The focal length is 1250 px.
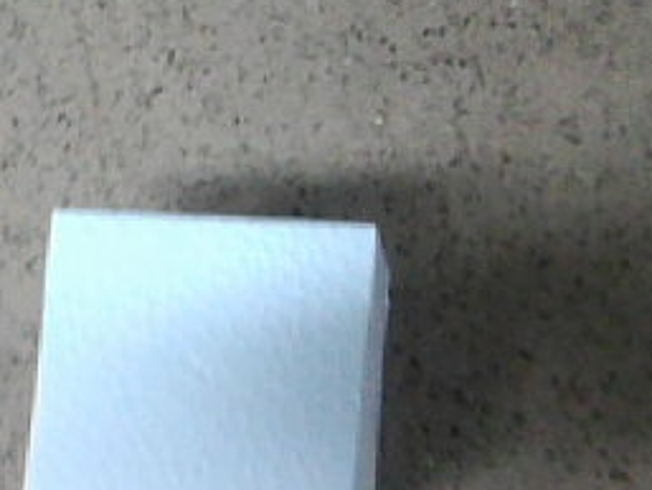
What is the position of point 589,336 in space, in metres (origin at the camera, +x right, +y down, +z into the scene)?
(0.055, 0.019, 0.274)

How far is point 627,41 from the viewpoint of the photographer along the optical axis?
0.938 feet

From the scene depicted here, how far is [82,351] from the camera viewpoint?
0.730ft

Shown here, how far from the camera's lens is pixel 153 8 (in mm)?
300

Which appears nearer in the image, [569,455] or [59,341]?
[59,341]

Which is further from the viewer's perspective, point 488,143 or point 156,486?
point 488,143

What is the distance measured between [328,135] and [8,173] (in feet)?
0.25

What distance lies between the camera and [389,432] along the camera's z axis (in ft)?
0.90

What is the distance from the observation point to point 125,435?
0.717 feet

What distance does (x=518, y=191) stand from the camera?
28.2 cm

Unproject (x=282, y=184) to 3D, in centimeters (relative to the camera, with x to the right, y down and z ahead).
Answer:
(-1.0, -1.4, 28.8)

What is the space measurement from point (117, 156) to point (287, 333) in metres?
0.09

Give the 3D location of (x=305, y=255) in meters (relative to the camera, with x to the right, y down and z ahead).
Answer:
(-0.004, 0.002, 0.222)

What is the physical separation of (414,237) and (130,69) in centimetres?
7.8

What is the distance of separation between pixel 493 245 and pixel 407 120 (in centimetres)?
3.4

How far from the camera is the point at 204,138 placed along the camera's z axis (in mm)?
292

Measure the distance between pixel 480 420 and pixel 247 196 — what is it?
7.2 centimetres

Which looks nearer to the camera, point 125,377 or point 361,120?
point 125,377

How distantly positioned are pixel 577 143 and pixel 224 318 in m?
0.10

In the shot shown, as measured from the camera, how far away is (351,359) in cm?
21.8

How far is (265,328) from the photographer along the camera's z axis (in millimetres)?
220
